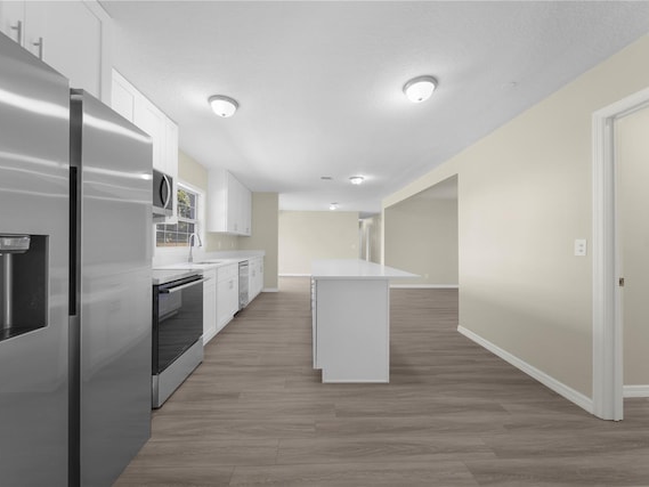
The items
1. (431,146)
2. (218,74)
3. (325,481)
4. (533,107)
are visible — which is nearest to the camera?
(325,481)

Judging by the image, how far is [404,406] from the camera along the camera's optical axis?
2.27 meters

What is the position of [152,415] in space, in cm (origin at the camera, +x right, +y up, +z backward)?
(-118, -118, -211)

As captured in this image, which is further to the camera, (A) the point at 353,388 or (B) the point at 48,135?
(A) the point at 353,388

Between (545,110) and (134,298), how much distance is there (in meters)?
3.36

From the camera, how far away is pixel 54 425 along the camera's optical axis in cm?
106

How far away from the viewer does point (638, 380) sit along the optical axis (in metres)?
2.41

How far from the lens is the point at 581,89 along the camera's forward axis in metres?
2.31

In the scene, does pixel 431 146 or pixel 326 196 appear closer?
pixel 431 146

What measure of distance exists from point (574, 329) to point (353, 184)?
472 cm

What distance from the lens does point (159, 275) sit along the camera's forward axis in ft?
7.98

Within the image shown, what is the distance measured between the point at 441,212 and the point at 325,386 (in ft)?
24.4

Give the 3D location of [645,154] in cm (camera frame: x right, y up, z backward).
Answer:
(247, 69, -243)

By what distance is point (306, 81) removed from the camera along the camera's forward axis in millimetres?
2412

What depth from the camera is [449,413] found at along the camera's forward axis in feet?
7.13

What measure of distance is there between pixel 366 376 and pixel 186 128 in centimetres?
313

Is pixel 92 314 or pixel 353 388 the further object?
pixel 353 388

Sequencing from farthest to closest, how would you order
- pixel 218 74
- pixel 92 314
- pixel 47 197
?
pixel 218 74 > pixel 92 314 > pixel 47 197

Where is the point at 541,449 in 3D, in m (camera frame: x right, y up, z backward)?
(1.25, -1.20, -1.82)

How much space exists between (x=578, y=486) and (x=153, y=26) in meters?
3.39

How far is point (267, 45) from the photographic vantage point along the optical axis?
1.98 metres

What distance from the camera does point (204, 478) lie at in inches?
61.7

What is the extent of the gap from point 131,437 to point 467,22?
2.94 metres
